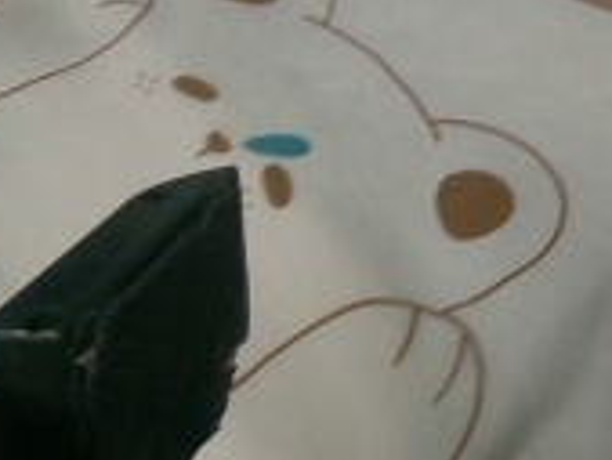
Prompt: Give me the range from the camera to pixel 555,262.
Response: Roughly 18.4 centimetres.

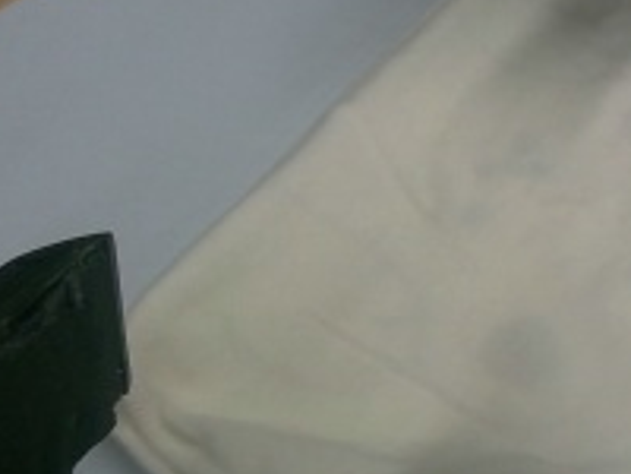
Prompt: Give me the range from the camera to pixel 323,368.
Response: Roughly 19.5 centimetres.

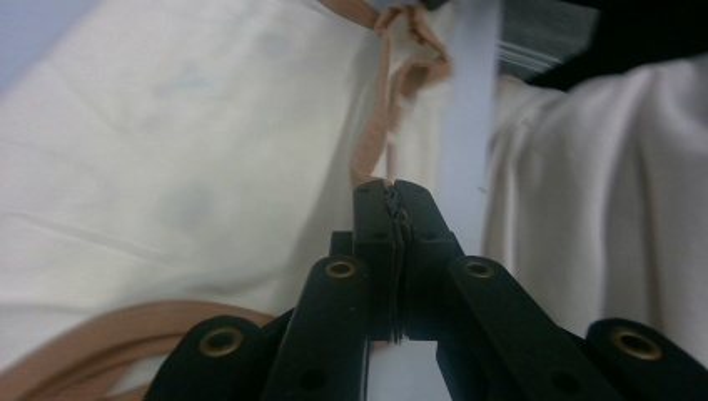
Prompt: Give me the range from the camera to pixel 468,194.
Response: Roughly 18.1 centimetres.

